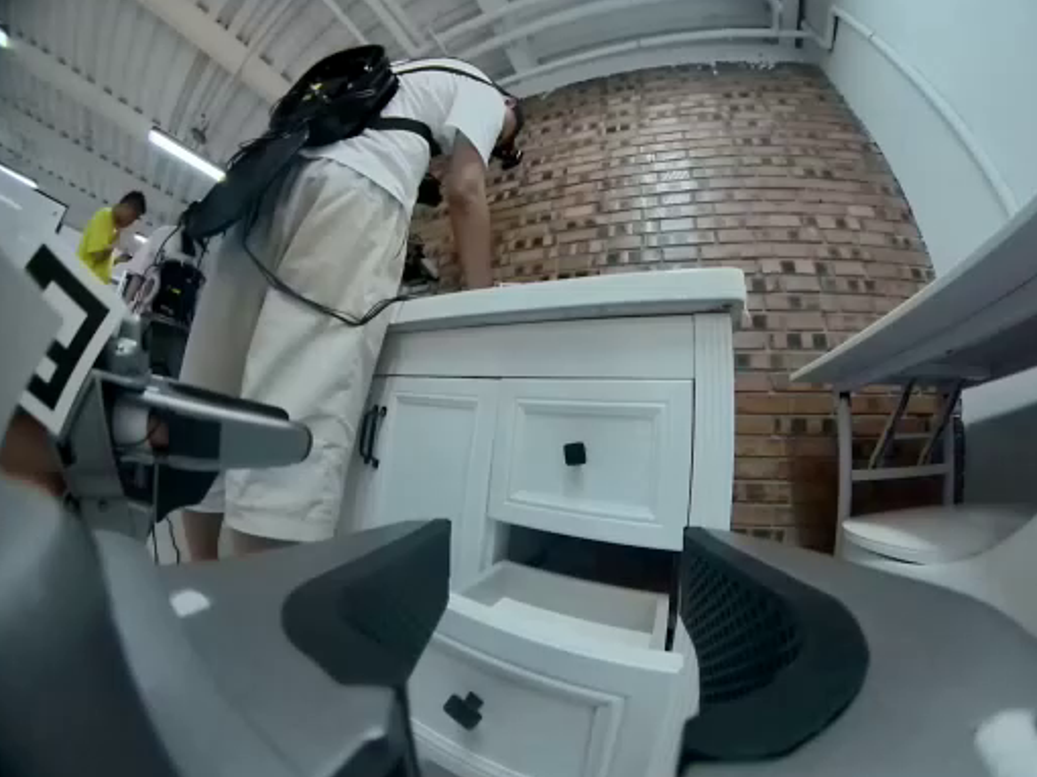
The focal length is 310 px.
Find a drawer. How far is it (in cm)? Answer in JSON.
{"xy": [588, 456], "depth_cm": 40.3}
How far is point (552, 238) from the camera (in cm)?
107.5
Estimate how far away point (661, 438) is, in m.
0.37
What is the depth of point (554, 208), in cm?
110.7
